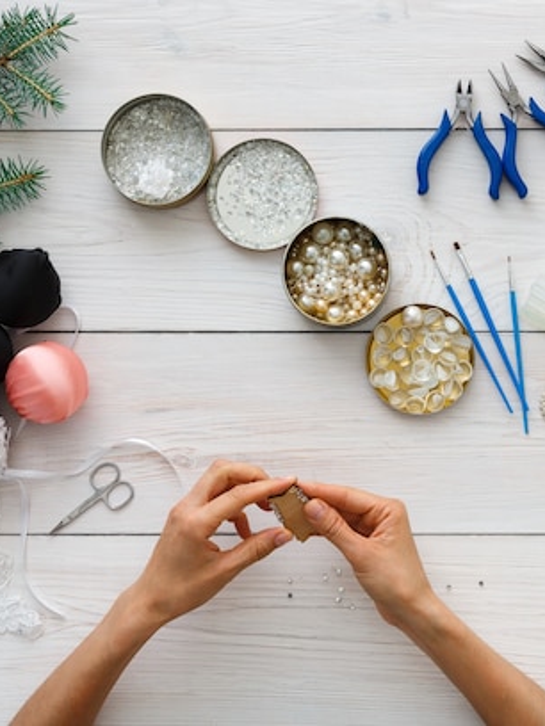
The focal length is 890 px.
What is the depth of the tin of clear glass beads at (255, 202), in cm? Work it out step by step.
Opposite edges: (261, 137), (261, 252)
True size across the line of sight ~ 16.1 cm
Size in the image = 252 - 137 = 115 px
Depth = focal length * true size / size in the image = 890 * 16.1 / 115 = 124.6 cm
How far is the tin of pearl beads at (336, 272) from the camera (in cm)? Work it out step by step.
Opposite edges: (336, 216), (336, 328)
True size across the line of sight ~ 15.5 cm
Size in the image = 328 - 216 = 112 px
Depth = focal length * true size / size in the image = 890 * 15.5 / 112 = 123.2 cm
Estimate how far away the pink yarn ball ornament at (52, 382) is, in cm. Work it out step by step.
Opposite edges: (4, 382), (89, 382)
True size across the line of sight ~ 11.3 cm
Size in the image = 89 - 4 = 85 px
Depth = focal length * true size / size in the image = 890 * 11.3 / 85 = 118.3 cm
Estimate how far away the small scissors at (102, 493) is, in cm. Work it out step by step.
Opposite edges: (49, 531), (132, 500)
True size across the line of sight ~ 12.6 cm
Size in the image = sqrt((132 - 49)**2 + (531 - 500)**2) = 89 px
Depth = focal length * true size / size in the image = 890 * 12.6 / 89 = 126.0 cm
